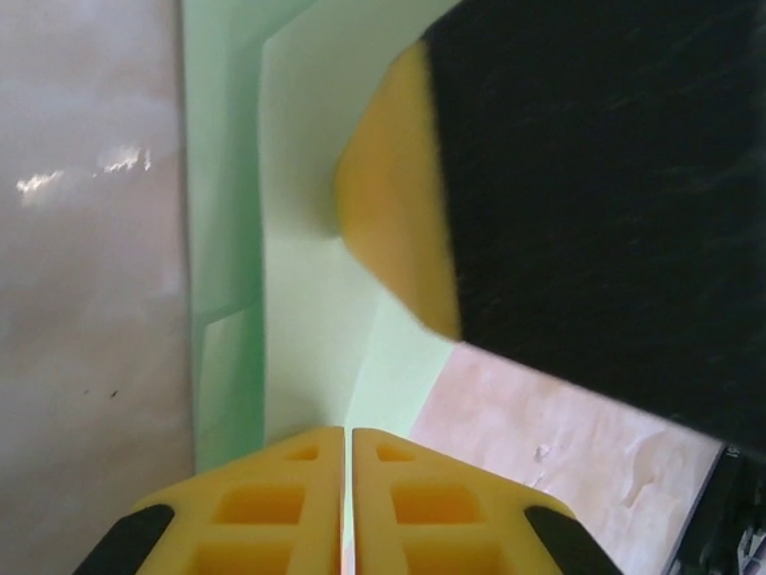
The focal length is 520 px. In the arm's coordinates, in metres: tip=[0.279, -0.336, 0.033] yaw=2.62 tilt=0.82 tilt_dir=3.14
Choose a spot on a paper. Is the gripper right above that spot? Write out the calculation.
Paper: at (302, 285)
Spot straight below the gripper: (294, 424)
Error right in the image ≈ 0.002 m
Error up in the image ≈ 0.028 m
Image right, in the arm's axes = (cos(yaw), sin(yaw)) = (cos(2.62), sin(2.62)) = (-0.867, 0.498)
Image up, in the arm's axes = (-sin(yaw), cos(yaw)) = (-0.498, -0.867)
Move = error right × image right + error up × image up = 0.002 × (-0.867, 0.498) + 0.028 × (-0.498, -0.867) = (-0.016, -0.023) m
Target = tip + move = (0.279, -0.336) + (-0.016, -0.023) = (0.263, -0.359) m
Distance to move = √((-0.016)² + (-0.023)²) = 0.028 m
Lined up (within 0.02 m)? 0.028 ≥ 0.02, so no
